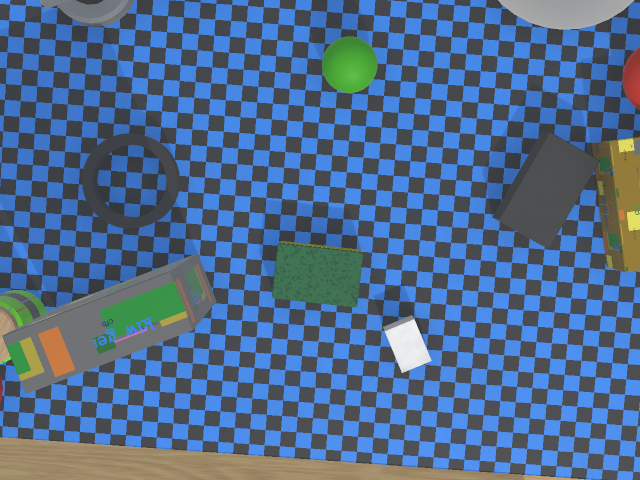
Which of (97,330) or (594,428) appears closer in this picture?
(97,330)

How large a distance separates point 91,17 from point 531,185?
18.74 inches

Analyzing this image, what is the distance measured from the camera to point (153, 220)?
109.4cm

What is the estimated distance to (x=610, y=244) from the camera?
1092 millimetres

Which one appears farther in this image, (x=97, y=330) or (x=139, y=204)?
(x=139, y=204)

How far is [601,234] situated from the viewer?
111.9cm

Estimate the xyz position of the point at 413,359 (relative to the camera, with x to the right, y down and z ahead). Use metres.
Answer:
(0.097, 0.124, 1.097)

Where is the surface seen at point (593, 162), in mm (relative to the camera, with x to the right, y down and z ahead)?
(276, -78, 1071)

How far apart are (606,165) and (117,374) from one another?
55.3 cm

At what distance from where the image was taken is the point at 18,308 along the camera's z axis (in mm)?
1040

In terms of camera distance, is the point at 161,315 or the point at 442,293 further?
the point at 442,293

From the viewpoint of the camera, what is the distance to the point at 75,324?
3.005 feet

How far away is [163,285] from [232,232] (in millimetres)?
215

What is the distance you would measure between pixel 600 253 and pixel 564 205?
0.084 metres

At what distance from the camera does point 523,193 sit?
1073 millimetres

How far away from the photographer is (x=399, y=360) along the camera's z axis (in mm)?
1097

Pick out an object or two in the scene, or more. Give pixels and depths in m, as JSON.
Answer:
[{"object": "block", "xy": [407, 343], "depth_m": 1.096}]

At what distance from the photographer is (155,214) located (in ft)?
3.590
